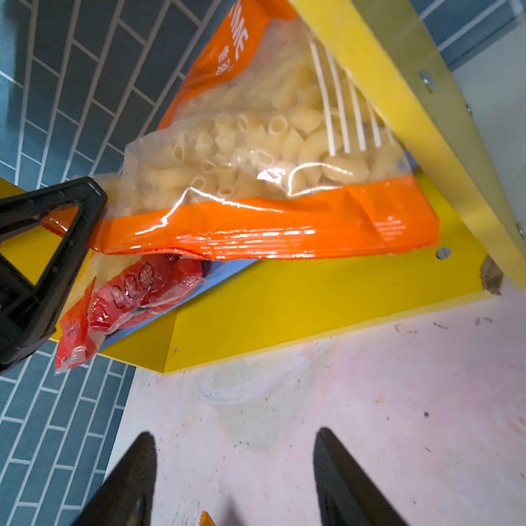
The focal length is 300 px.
[request] Gripper vs the bag at (271, 172) in the camera picture: move up or move down to point straight at it? Format: JSON
[reply] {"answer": "up"}
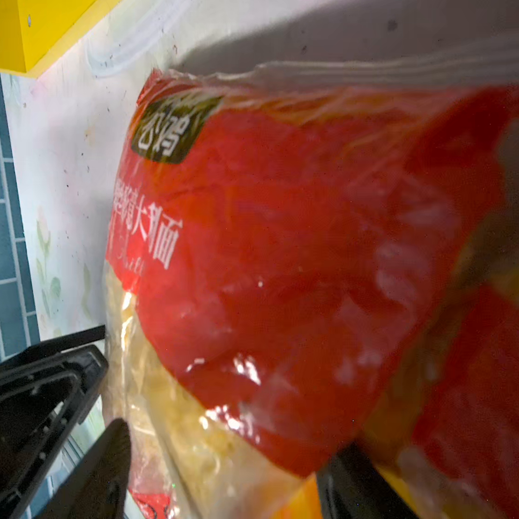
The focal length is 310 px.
[request] Gripper vs the bag at (232, 246) in the camera picture: move up or move down to point straight at it? Format: JSON
[reply] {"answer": "up"}
